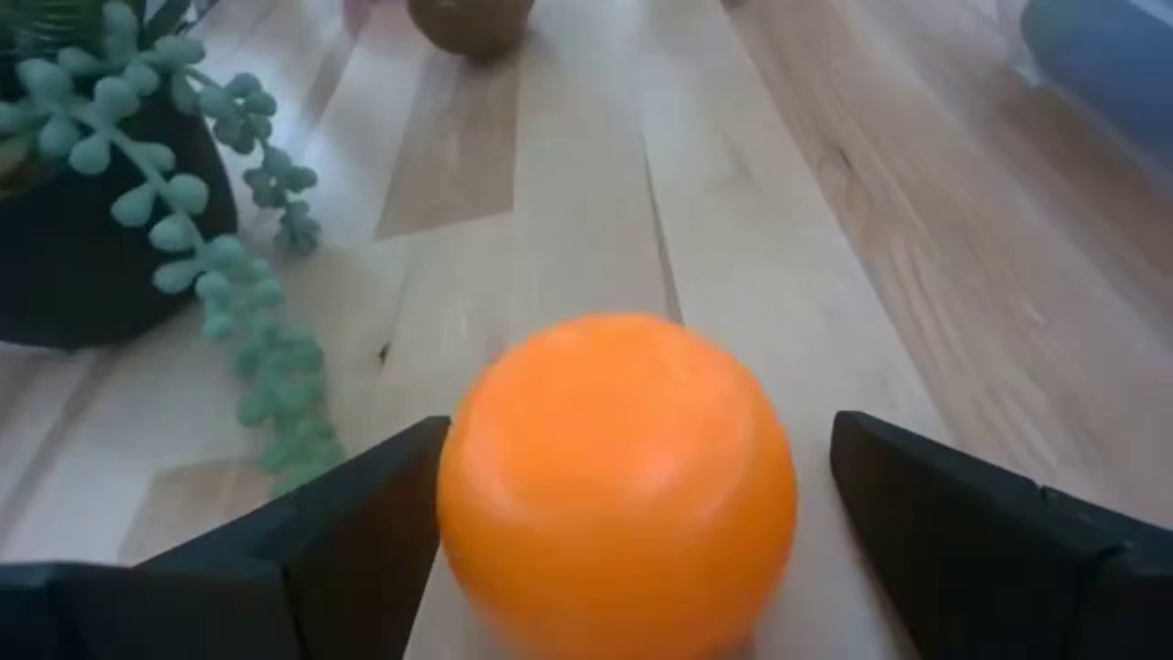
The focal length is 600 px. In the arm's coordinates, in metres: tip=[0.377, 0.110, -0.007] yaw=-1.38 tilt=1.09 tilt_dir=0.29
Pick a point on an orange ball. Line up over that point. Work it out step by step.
Orange ball: at (620, 497)
Where the gripper would land: (647, 435)
Offset right in the picture ≈ -0.001 m
Offset up in the picture ≈ -0.023 m
Picture right, in the arm's axes = (cos(yaw), sin(yaw)) = (cos(-1.38), sin(-1.38)) = (0.190, -0.982)
Picture up, in the arm's axes = (-sin(yaw), cos(yaw)) = (0.982, 0.190)
Move = offset right · picture right + offset up · picture up = -0.001 · (0.190, -0.982) + (-0.023) · (0.982, 0.190) = (-0.023, -0.003) m
New position = tip + move = (0.377, 0.110) + (-0.023, -0.003) = (0.354, 0.107) m
Length of the move = √((-0.023)² + (-0.003)²) = 0.023 m
Lined up before moving (within 0.02 m)? 0.023 ≥ 0.02, so no
